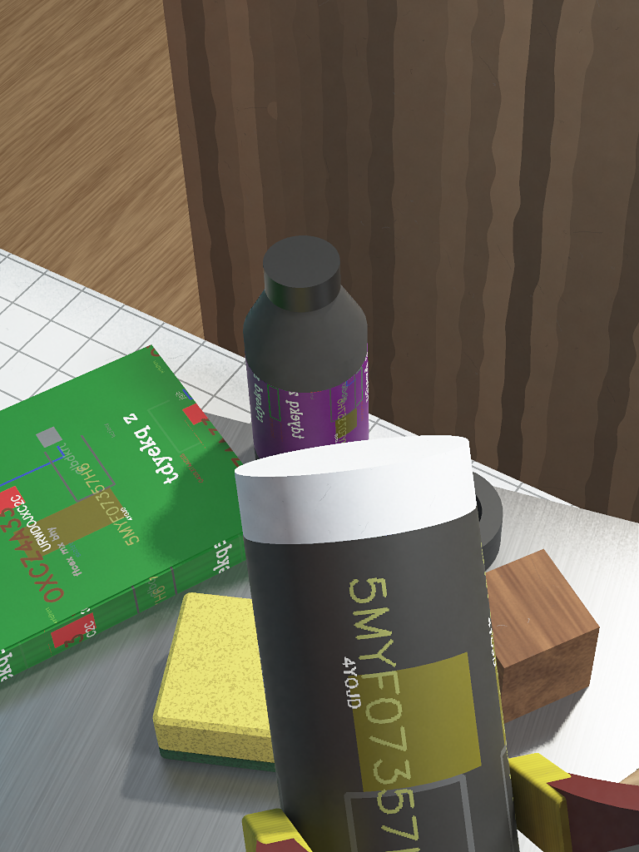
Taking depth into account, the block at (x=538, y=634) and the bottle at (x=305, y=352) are 14.1 cm apart.
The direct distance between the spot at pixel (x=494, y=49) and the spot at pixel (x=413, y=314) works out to 26.1 cm.
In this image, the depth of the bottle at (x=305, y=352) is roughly 61.5 cm.
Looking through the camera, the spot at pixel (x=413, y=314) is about 117.7 cm away.
